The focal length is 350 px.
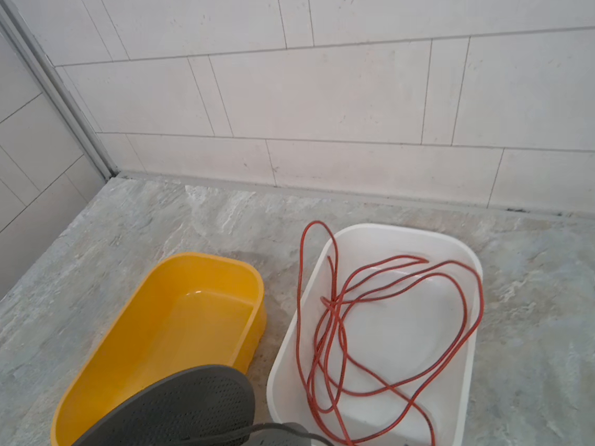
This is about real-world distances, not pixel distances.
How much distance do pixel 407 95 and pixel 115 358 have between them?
459 mm

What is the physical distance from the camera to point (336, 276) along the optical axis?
419 mm

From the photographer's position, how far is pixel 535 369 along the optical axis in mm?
343

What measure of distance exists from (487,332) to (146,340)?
39.8 cm

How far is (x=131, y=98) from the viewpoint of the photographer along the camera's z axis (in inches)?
24.85

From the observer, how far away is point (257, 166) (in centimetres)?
63.1

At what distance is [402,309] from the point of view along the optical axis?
0.404 meters

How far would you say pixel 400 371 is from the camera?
14.07 inches

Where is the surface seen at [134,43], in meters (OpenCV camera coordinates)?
(-0.248, -0.250, 0.557)

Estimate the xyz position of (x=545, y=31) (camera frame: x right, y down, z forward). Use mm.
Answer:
(239, -170, 381)

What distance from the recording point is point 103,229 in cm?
61.7

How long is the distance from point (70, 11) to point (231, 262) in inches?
17.84

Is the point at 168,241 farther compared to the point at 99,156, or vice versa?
the point at 99,156

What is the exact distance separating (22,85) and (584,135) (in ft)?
2.733

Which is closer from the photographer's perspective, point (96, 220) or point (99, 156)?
point (96, 220)

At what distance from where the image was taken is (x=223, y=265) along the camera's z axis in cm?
42.9

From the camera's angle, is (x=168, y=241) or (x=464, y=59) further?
(x=168, y=241)

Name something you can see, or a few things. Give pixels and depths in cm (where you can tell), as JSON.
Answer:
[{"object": "white tub", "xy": [465, 367], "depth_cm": 28.9}, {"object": "empty yellow tub", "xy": [177, 324], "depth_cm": 44.3}, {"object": "tangled red wire", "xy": [464, 309]}]
